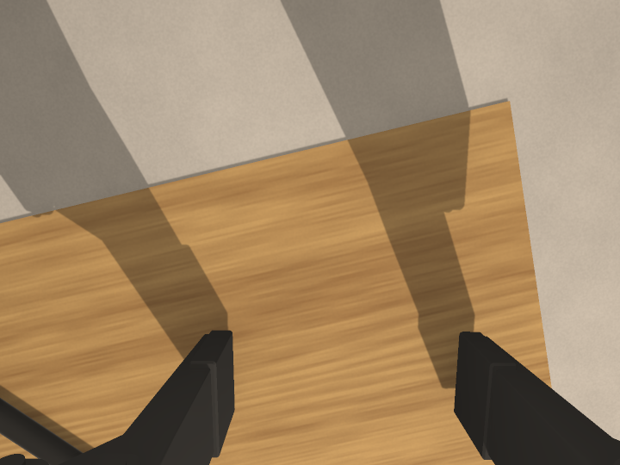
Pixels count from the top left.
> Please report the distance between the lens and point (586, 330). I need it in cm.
Around 10.7 centimeters
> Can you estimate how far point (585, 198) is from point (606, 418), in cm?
Around 7.1 centimeters
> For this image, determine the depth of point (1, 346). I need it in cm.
Around 10.5 centimeters
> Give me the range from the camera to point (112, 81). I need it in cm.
Around 9.5 centimeters
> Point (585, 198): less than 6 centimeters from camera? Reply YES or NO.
NO
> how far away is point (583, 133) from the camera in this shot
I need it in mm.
Around 98 millimeters
